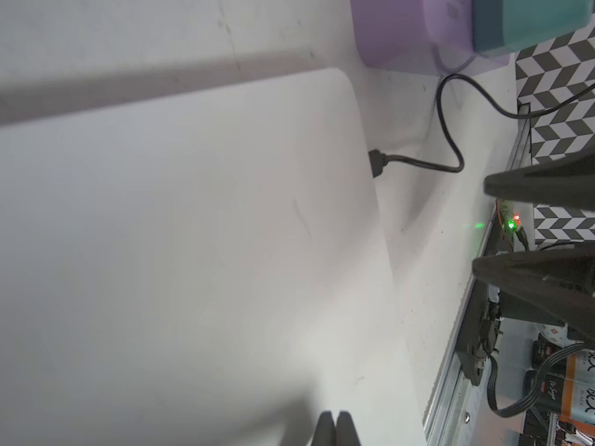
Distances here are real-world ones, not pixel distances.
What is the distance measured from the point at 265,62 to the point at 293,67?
1.3 cm

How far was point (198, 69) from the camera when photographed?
0.079 meters

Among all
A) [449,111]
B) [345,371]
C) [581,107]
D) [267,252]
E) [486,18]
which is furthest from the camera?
[581,107]

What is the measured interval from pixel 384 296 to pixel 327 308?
40 millimetres

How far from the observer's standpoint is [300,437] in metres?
0.091

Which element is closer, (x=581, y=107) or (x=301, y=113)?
(x=301, y=113)

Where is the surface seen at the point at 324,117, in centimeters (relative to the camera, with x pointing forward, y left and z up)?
(10.0, -0.9, 3.2)

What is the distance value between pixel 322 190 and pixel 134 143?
5.5 cm

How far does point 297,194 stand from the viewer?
0.090 metres

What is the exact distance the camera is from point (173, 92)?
75 mm

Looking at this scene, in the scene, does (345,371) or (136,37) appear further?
(345,371)

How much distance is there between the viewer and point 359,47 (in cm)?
13.1

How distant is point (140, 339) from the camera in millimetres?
60

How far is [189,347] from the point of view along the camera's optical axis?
0.219 feet

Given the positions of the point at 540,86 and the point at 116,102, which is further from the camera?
the point at 540,86

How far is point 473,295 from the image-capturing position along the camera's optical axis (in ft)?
0.848

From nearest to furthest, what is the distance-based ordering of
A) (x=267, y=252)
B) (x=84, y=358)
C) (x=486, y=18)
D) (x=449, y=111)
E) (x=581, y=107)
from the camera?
(x=84, y=358)
(x=267, y=252)
(x=486, y=18)
(x=449, y=111)
(x=581, y=107)

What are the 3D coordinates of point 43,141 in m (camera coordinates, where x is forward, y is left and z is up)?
(0.052, 0.041, 0.012)

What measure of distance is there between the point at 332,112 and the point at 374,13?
49mm

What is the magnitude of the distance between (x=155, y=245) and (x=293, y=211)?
40 millimetres

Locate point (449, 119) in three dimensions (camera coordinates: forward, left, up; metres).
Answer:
(0.216, -0.111, 0.070)

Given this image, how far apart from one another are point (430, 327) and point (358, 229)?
13.0 centimetres

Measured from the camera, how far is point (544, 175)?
129 millimetres
